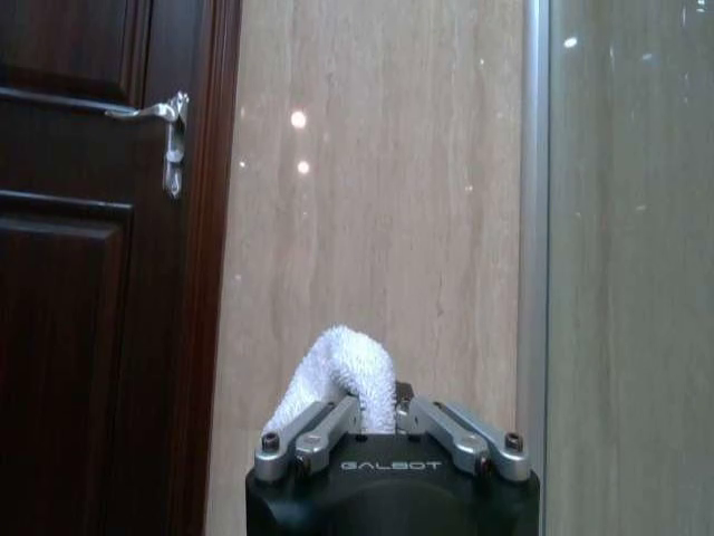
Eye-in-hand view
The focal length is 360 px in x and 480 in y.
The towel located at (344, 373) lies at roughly 18.6 centimeters from the camera.
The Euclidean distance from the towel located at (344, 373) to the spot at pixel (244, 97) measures 50.3 centimeters.
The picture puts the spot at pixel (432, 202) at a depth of 62.8 centimeters.
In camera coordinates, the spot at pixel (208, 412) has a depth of 52.4 centimeters.
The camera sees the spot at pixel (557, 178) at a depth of 61.6 centimeters.
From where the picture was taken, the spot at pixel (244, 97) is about 58.3 centimeters away.
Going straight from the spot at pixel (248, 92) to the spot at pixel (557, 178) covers 52.9 centimeters.
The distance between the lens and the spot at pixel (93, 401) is 61.2 centimeters.
